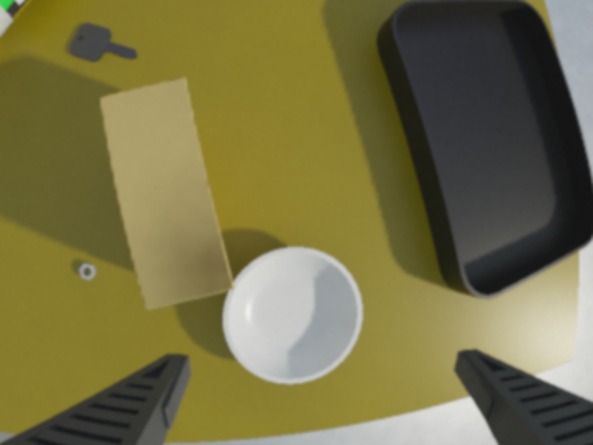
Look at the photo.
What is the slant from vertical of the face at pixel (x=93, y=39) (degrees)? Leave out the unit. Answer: 90
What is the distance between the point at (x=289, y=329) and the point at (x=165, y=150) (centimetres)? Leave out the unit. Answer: 15.0
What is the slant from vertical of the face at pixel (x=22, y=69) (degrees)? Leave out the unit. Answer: 90
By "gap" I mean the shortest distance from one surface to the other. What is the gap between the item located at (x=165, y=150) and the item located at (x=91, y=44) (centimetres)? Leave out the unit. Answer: 5.2
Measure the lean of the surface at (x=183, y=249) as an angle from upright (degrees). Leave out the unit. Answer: 90
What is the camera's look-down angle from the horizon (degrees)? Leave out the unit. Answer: 78
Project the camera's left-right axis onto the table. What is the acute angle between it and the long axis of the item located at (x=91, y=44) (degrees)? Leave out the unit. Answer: 19
